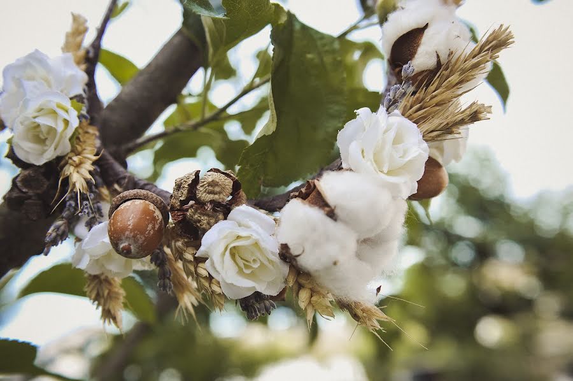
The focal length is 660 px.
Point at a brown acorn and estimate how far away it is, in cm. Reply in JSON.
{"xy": [137, 223], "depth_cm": 22.1}
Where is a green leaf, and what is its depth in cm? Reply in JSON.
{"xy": [297, 108], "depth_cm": 29.7}
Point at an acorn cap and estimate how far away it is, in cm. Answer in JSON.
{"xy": [142, 197], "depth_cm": 23.2}
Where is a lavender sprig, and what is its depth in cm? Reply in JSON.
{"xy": [399, 89], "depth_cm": 23.3}
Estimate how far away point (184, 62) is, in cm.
36.4
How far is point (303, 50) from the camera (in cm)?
30.1
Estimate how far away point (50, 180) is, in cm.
27.1
